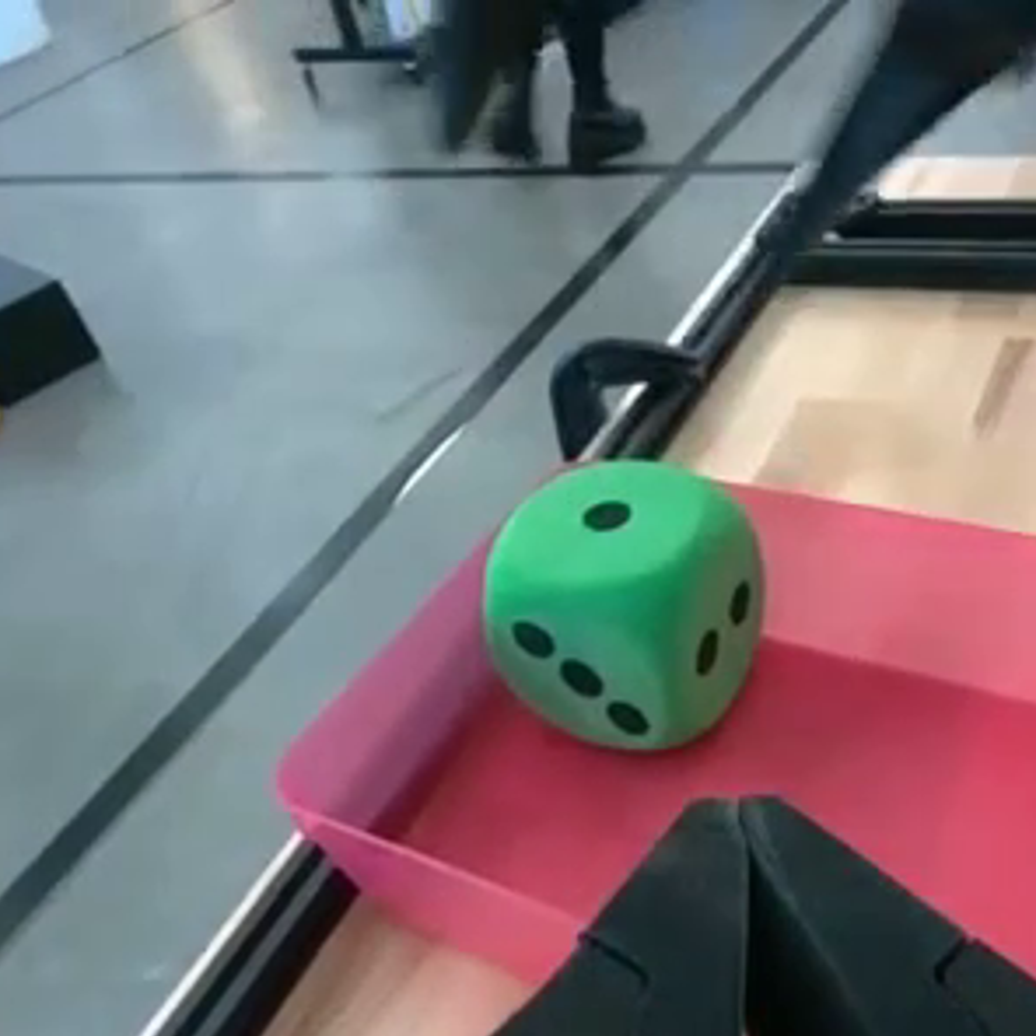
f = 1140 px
Not the length, the width: how wide is the bright green die @ (x=621, y=607)? Use a full sentence.
Answer: The bright green die @ (x=621, y=607) is roughly 0.100 m across.
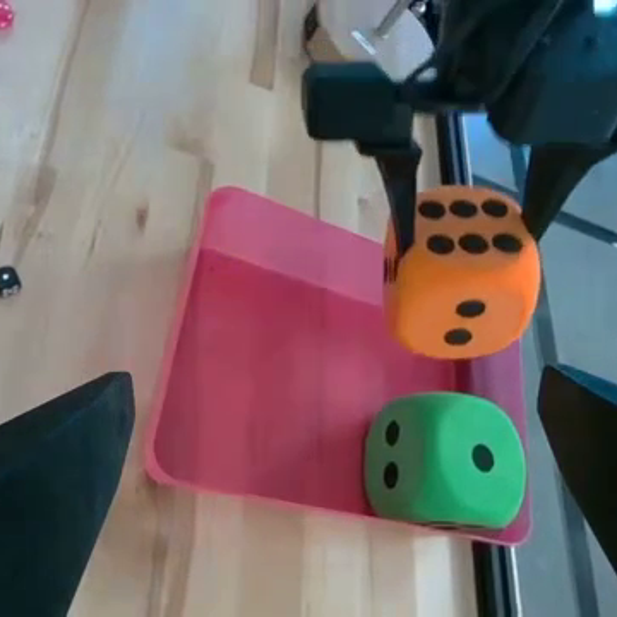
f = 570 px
Not the length, the width: how wide is the green die @ (x=441, y=461)? Use a full sentence.
Answer: The green die @ (x=441, y=461) is roughly 0.105 m across.
